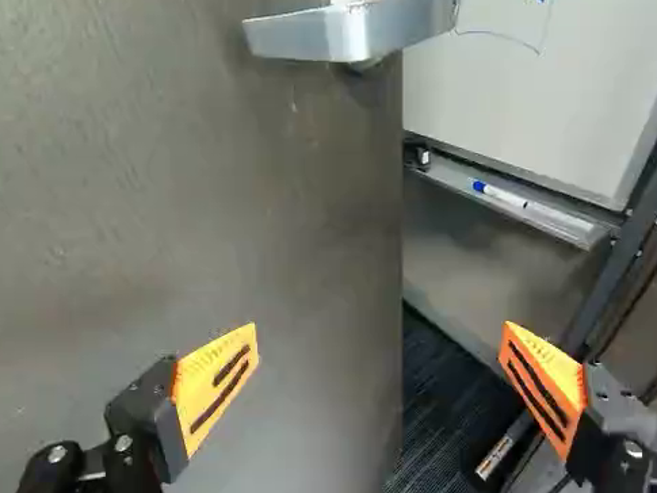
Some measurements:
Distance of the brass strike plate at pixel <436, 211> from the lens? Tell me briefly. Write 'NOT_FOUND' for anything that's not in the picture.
NOT_FOUND
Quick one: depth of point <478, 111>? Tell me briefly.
Looking through the camera, point <478, 111> is about 24.3 inches away.
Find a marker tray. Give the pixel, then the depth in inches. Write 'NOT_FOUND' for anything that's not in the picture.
<510, 198>, 23.4 inches
